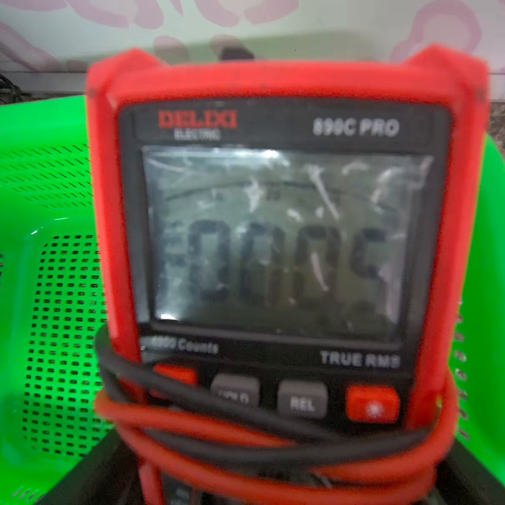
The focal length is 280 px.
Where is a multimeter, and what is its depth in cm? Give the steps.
Position in the image: (286, 181)
Endpoints: (99, 243), (470, 239)
Apparent size = √((470 − 99)² + (243 − 239)²) = 371 px
Real size ≈ 7.9 cm
Depth = focal length × real size / apparent size = 280 × 7.9 / 371 = 6.0 cm
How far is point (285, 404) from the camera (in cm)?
6.5
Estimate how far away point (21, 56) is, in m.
0.28
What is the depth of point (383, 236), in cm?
6.0
